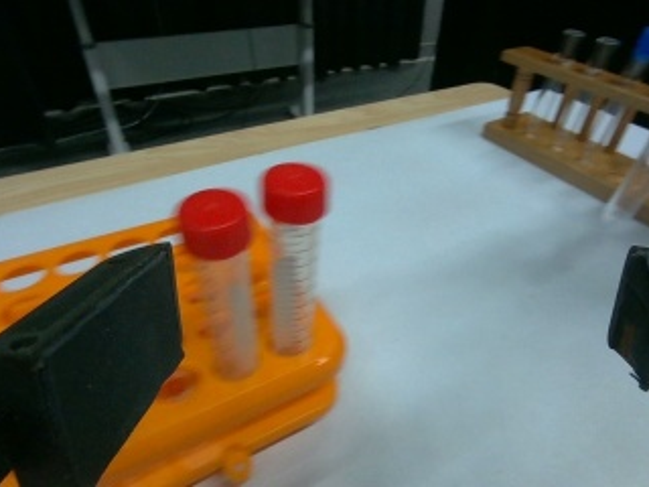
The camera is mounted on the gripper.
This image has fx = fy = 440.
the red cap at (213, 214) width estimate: 18 millimetres.
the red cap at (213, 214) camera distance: 120 millimetres.
